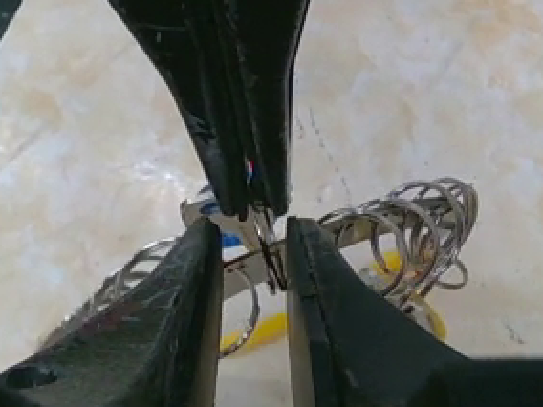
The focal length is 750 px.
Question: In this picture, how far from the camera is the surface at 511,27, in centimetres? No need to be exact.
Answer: Approx. 35 cm.

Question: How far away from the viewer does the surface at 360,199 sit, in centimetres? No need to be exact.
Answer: Approx. 30 cm.

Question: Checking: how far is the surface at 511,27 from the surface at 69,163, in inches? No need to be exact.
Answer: Approx. 8 in.

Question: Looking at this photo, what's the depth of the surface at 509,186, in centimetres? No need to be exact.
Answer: Approx. 31 cm.

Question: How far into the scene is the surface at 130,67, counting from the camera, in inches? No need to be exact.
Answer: Approx. 13 in.

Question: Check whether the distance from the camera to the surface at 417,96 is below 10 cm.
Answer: No.

